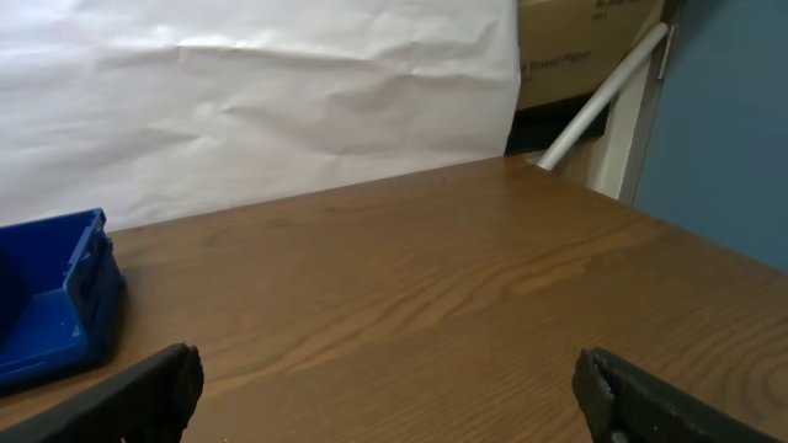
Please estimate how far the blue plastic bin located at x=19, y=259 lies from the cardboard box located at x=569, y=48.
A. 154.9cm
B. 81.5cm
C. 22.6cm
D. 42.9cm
B. 81.5cm
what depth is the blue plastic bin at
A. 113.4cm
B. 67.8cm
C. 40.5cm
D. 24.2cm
C. 40.5cm
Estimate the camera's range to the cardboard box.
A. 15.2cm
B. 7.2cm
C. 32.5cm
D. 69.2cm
D. 69.2cm
